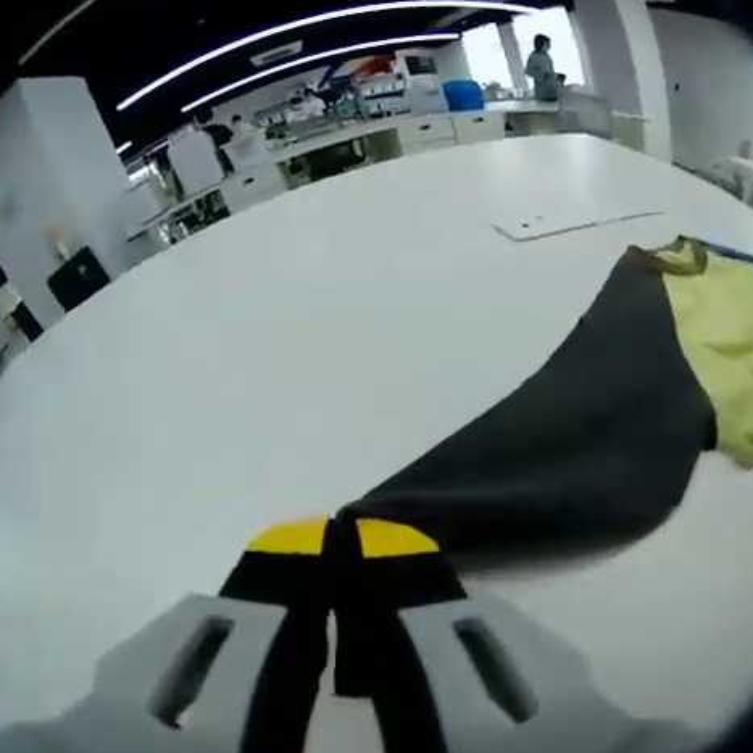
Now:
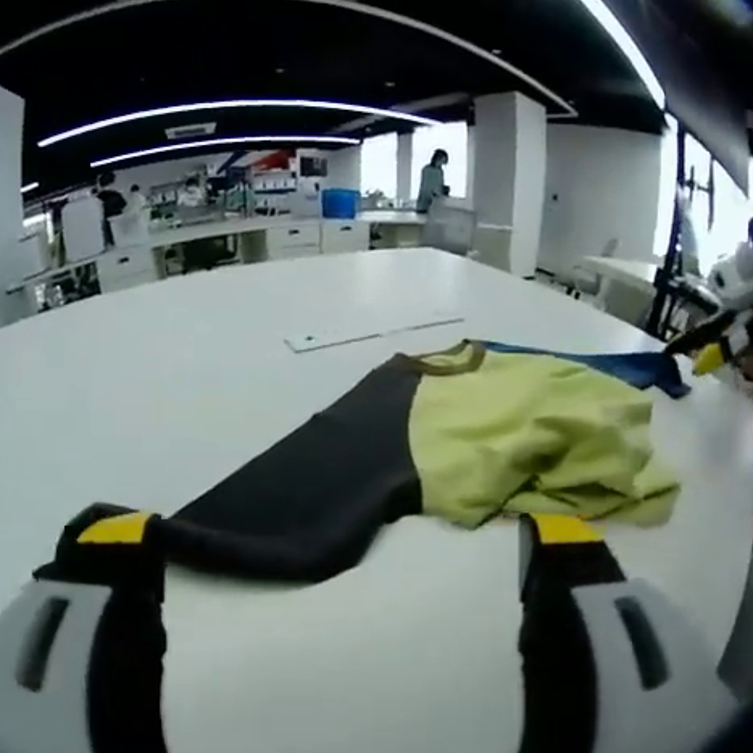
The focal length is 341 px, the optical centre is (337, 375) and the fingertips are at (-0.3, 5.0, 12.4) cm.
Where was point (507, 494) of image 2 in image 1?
out of view
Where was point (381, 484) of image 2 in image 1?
[692, 407]
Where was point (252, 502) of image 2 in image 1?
[557, 438]
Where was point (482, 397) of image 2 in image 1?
[723, 307]
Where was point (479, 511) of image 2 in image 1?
out of view
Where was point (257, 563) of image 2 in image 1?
[587, 522]
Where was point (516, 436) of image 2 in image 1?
out of view
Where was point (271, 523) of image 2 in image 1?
[590, 466]
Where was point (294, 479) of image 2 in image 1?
[595, 404]
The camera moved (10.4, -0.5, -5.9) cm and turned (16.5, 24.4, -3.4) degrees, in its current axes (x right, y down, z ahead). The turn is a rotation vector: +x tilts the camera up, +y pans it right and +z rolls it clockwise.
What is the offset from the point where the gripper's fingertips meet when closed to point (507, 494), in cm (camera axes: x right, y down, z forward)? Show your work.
In image 1: out of view, so can't triangulate
Depth by eye ≈ 21.5 cm
Right of the camera ≈ 12.4 cm
Down from the camera ≈ 8.7 cm
From the fingertips = (right, down, depth) - fingertips = (12.4, 8.7, 21.5) - (-0.3, 5.0, 12.4) = (12.7, 3.7, 9.1) cm
Would closing now pinch that exact spot? no
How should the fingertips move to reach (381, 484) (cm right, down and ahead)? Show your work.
In image 1: (692, 407)
Lens distortion: too large to triangulate
Depth by eye ≈ 23.9 cm
Right of the camera ≈ 3.2 cm
Down from the camera ≈ 8.0 cm
From the fingertips = (right, down, depth) - fingertips = (3.2, 8.0, 23.9) - (-0.3, 5.0, 12.4) = (3.5, 3.0, 11.5) cm
Would closing now pinch that exact spot? no
